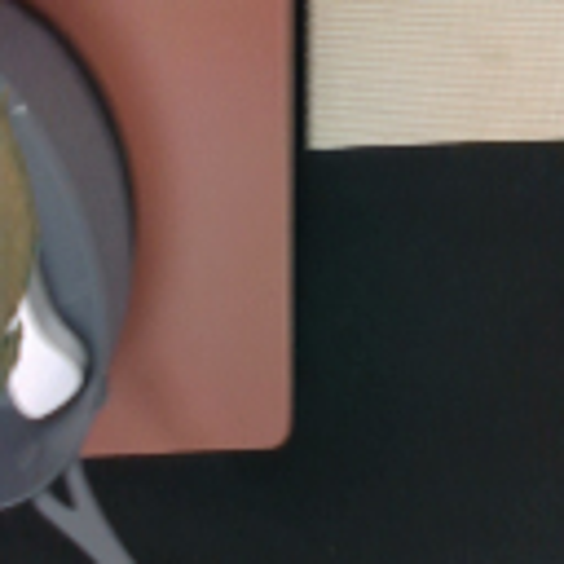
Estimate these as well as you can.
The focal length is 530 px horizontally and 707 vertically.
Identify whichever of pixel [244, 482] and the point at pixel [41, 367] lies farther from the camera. pixel [244, 482]
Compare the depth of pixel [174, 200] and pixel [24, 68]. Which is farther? pixel [174, 200]
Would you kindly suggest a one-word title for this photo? Cookware
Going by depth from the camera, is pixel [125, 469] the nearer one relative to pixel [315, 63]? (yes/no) No
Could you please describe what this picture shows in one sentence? Part of a round grey pan-like object, holding a greenish-brown item and something white, sits over a reddish-brown board on a black surface, with a beige ribbed material in the top right corner.
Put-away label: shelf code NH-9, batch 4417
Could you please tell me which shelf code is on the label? Shelf code NH-9
